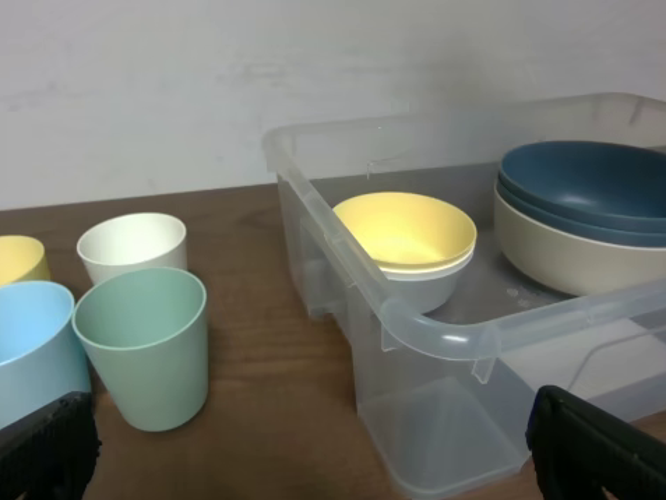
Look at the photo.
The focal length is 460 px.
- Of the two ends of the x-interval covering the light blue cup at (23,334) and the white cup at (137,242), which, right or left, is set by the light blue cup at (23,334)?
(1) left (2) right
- 1
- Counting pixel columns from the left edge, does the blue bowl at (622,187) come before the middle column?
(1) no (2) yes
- 1
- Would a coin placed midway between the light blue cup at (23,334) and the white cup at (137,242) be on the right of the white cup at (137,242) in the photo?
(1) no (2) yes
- 1
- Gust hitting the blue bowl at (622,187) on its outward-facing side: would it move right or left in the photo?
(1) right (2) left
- 2
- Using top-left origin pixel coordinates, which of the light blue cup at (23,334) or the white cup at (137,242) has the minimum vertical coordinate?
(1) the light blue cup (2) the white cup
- 2
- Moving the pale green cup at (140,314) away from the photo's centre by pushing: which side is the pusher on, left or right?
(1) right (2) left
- 1
